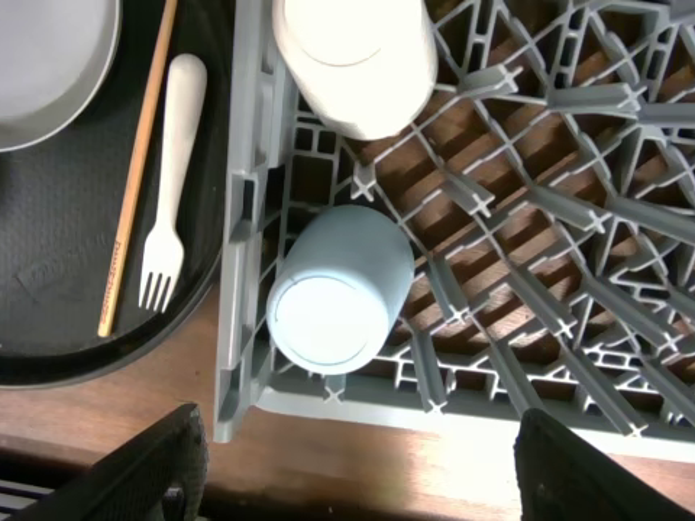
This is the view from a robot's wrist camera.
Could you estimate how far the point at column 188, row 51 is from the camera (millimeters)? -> 275 millimeters or so.
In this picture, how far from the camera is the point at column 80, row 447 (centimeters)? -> That's 37.3 centimeters.
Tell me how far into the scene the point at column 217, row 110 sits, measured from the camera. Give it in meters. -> I'd estimate 0.284 meters.
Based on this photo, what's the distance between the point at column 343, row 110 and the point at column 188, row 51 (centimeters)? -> Somewhere around 12.8 centimeters.
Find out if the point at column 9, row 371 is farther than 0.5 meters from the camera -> No.
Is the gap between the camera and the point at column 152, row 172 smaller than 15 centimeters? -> No.
